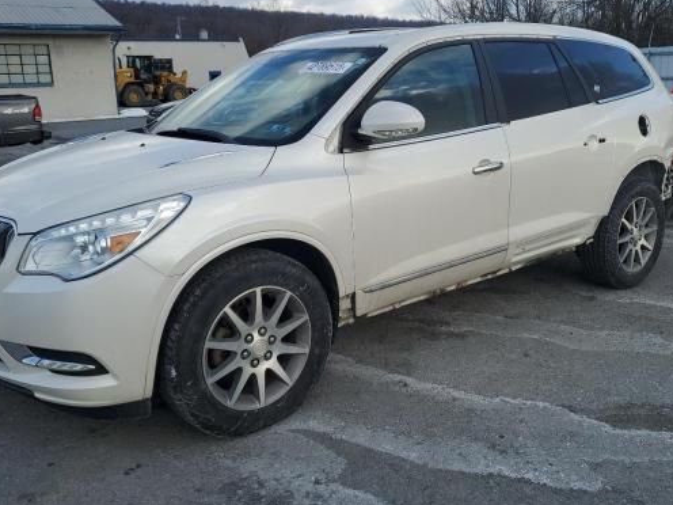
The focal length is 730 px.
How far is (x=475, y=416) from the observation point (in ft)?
11.3

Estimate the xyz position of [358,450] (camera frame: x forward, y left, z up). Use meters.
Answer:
(3.18, -0.10, -0.86)

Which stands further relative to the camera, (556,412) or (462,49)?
(462,49)

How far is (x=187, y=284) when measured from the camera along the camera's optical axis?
3023 mm

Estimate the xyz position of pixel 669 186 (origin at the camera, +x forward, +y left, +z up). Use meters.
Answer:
(5.76, -2.64, 0.52)

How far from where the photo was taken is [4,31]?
24310mm

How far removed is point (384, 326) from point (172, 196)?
2016 mm

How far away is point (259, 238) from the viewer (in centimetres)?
318

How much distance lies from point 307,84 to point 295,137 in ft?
1.72

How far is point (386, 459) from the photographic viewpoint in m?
3.09

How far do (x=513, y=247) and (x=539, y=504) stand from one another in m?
1.87

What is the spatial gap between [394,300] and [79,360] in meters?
1.66

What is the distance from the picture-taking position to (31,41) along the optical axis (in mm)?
25406

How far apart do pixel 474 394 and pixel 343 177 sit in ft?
4.19

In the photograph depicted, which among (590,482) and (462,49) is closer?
(590,482)

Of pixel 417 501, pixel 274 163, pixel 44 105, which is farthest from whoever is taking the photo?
pixel 44 105

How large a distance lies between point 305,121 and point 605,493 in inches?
83.7

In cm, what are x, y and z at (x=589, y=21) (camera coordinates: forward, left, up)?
(3114, -1095, 1001)

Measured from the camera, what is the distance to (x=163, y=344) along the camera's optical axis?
3003mm

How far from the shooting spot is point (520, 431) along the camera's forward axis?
10.8 ft

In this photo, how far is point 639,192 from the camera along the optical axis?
505 centimetres

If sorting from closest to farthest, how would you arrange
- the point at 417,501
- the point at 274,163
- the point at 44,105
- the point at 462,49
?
the point at 417,501 < the point at 274,163 < the point at 462,49 < the point at 44,105

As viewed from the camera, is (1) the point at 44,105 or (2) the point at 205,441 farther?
(1) the point at 44,105
